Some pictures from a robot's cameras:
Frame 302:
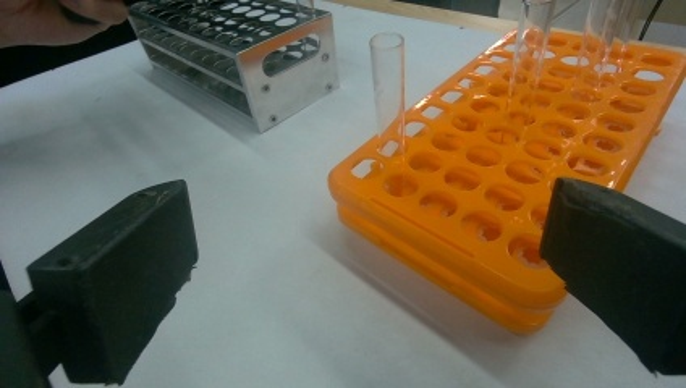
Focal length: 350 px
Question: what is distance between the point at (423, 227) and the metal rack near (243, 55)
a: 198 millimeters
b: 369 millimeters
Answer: a

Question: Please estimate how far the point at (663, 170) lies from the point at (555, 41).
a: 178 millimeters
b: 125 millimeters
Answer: b

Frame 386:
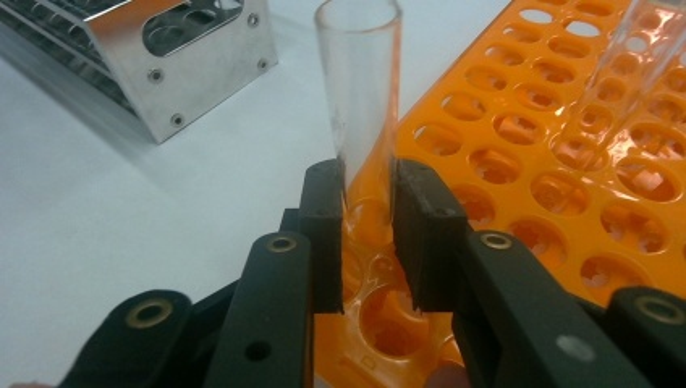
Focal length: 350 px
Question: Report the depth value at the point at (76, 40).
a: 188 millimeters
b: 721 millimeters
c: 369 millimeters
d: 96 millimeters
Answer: a

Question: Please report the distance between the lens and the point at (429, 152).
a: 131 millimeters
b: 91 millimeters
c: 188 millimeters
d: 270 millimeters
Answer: a

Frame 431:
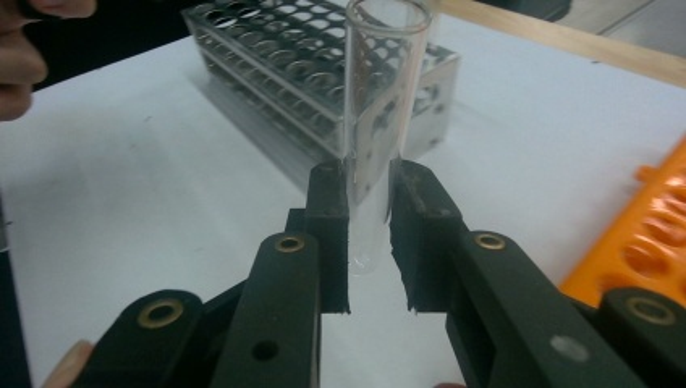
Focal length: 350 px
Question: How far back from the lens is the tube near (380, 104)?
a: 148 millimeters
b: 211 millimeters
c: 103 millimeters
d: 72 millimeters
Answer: d

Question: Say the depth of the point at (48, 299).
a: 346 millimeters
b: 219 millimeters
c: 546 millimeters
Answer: b

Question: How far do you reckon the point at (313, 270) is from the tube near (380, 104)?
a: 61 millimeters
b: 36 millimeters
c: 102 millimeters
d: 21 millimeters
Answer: b

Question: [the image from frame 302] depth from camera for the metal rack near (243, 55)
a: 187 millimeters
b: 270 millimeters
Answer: b

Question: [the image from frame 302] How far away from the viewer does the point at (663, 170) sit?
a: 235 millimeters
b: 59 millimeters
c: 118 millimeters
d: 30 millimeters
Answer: a

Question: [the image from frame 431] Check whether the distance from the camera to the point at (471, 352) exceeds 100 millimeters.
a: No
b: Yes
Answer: a

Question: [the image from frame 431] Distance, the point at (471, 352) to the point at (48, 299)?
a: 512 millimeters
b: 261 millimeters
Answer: b

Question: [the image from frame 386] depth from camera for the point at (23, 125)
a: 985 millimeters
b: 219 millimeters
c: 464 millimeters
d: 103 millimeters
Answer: b

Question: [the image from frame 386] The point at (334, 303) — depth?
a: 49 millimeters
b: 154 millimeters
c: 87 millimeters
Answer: c

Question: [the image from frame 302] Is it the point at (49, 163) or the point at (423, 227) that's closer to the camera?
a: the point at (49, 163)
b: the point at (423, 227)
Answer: b

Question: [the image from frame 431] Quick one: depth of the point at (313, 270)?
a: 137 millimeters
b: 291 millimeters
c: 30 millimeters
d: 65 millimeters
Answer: d

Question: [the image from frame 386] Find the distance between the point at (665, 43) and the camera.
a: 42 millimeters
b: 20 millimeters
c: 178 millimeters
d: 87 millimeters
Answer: d

